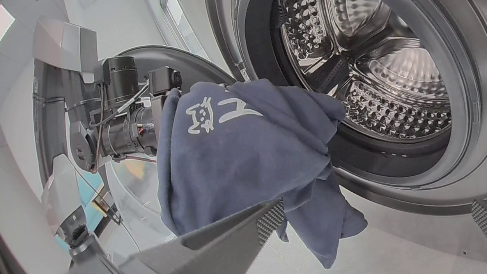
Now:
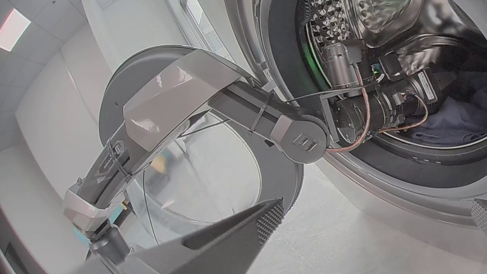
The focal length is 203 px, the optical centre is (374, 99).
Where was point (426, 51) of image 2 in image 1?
[398, 53]
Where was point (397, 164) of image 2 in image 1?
[366, 158]
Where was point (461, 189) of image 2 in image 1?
[419, 177]
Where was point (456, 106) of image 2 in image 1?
moved
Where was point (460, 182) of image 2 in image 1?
[418, 170]
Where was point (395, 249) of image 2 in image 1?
[372, 244]
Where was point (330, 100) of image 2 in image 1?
moved
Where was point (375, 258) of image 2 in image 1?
[353, 254]
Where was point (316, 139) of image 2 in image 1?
moved
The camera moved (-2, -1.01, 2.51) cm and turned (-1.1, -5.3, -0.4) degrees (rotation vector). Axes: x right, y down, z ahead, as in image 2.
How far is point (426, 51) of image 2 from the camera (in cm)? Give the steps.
In image 1: (398, 53)
Lens distortion: small
With the camera's turn undone = (398, 53) rotated by (1.1, 5.3, 0.4) degrees = (418, 48)
Parallax in x = 418 - 426 = -8 px, too small to triangulate
Depth by eye ≈ 45.5 cm
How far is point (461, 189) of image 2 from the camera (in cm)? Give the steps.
In image 1: (419, 177)
Lens distortion: too large to triangulate
Depth by eye ≈ 20.9 cm
